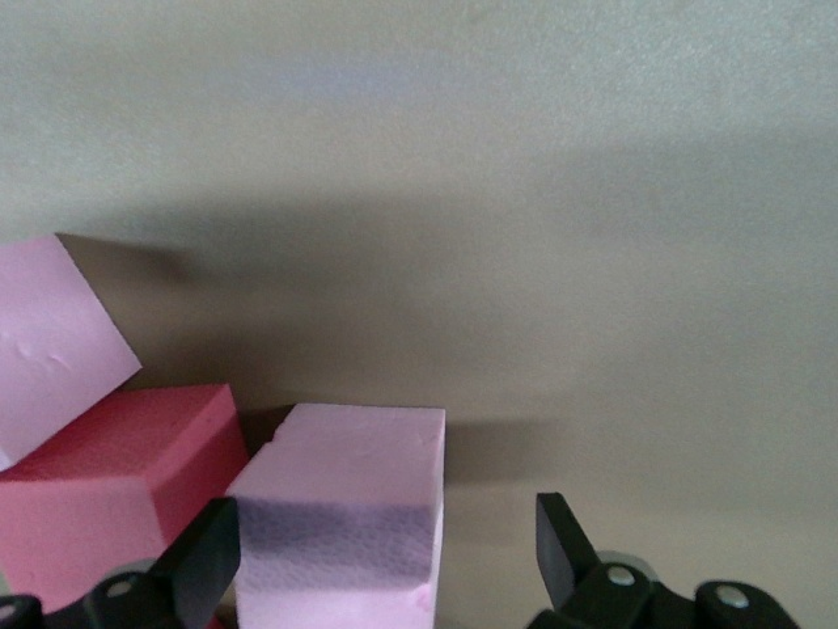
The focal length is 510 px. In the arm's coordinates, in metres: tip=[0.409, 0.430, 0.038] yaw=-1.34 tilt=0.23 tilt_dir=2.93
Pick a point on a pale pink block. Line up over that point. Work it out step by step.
Pale pink block: at (66, 357)
Going straight down, the gripper lands at: (388, 501)
Error right in the image ≈ -0.110 m
Error up in the image ≈ 0.043 m
Image right, in the arm's axes = (cos(yaw), sin(yaw)) = (cos(-1.34), sin(-1.34)) = (0.229, -0.973)
Image up, in the arm's axes = (-sin(yaw), cos(yaw)) = (0.973, 0.229)
Move = error right × image right + error up × image up = -0.110 × (0.229, -0.973) + 0.043 × (0.973, 0.229) = (0.017, 0.117) m
Goal = tip + move = (0.409, 0.430) + (0.017, 0.117) = (0.426, 0.547) m
Length of the move = √(0.017² + 0.117²) = 0.118 m
Lined up already (within 0.02 m)? 0.118 ≥ 0.02, so no
